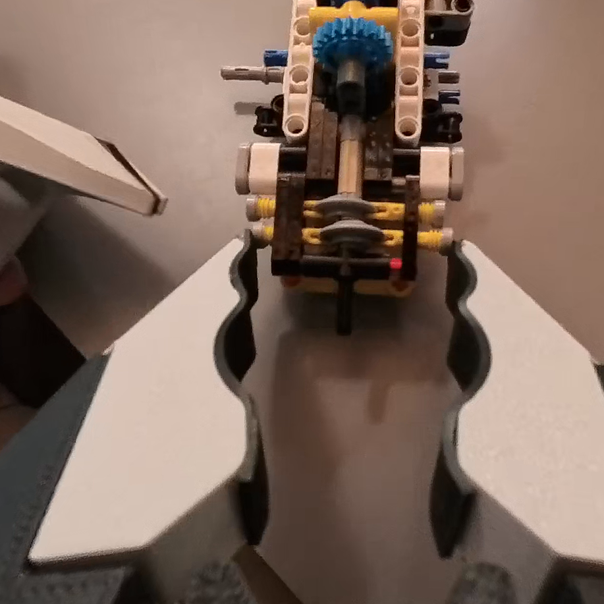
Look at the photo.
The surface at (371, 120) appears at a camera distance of 6.1in.
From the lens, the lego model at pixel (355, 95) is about 5.7in away.
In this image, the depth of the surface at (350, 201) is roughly 5.6in.
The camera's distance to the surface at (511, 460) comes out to 2.8in.
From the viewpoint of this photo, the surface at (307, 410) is 6.3in away.
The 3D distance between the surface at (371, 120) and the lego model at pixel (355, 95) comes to 0.5in.
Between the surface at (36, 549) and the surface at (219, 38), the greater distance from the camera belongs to the surface at (219, 38).
